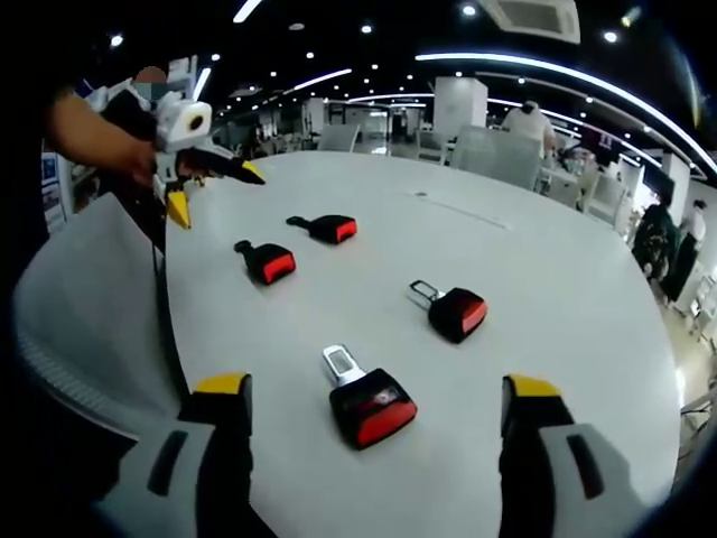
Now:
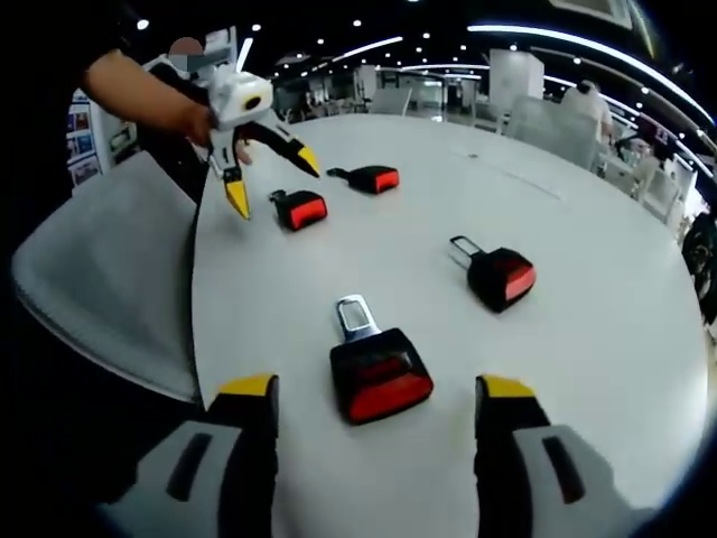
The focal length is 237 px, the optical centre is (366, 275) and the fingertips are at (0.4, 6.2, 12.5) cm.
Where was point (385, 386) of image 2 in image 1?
[379, 416]
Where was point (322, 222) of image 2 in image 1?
[291, 275]
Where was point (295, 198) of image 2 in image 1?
[263, 252]
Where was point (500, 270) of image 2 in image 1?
[456, 309]
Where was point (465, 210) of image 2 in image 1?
[418, 251]
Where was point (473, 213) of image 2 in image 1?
[426, 254]
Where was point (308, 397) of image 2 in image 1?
[315, 434]
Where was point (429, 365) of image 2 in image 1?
[409, 395]
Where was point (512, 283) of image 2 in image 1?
[467, 317]
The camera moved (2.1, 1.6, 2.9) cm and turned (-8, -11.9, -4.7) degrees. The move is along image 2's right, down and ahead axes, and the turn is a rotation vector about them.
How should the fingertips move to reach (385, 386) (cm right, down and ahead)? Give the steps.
Same point in image 1: (379, 416)
Lens distortion: large, but it mostly cancels out here
Without the rotation = (379, 416) rotated by (8, 11.9, 4.7) degrees = (417, 380)
Shift in x = 417 − 385 = 32 px
Pixels from centre = 417 − 366 = 51 px
Depth = (focal length × move right − pixels from centre × move ahead) / shift = (237 × 2.1 − 51 × 2.9) / 32 = (497.7 − 147.9) / 32 = 349.8 / 32 = 10.9 cm
Right of the camera ≈ 0.9 cm
Down from the camera ≈ 5.6 cm
Offset = (right, down, depth) − fingertips = (0.9, 5.6, 10.9) − (0.4, 6.2, 12.5) = (0.5, -0.6, -1.6) cm
Between the fingers? yes
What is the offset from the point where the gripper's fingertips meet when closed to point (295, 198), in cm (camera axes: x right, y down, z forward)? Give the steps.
Same point in image 1: (263, 252)
Lens distortion: small
Without the rotation = (263, 252) rotated by (8, 11.9, 4.7) degrees = (319, 214)
Shift in x = 319 − 295 = 24 px
Pixels from centre = 319 − 366 = -47 px
Depth = (focal length × move right − pixels from centre × move ahead) / shift = (237 × 2.1 − (-47) × 2.9) / 24 = (497.7 − (-136.3)) / 24 = 634 / 24 = 26.4 cm
Right of the camera ≈ -8.6 cm
Down from the camera ≈ -9.1 cm
Offset = (right, down, depth) − fingertips = (-8.6, -9.1, 26.4) − (0.4, 6.2, 12.5) = (-9.0, -15.3, 13.9) cm
Between the fingers? no
